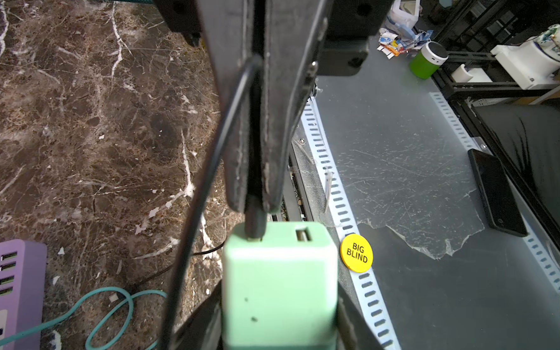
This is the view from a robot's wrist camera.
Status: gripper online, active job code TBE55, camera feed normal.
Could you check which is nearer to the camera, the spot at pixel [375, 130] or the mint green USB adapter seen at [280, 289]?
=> The mint green USB adapter seen at [280, 289] is closest.
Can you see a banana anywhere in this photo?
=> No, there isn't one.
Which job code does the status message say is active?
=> TBE55
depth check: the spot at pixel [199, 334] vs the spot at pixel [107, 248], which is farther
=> I'd go with the spot at pixel [107, 248].
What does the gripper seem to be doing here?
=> It seems to be holding or picking up a pale green block-shaped object.
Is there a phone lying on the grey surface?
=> Yes, a dark phone is lying on the right side of the grey surface.
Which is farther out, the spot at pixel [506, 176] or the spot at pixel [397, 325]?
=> It would be the spot at pixel [506, 176].
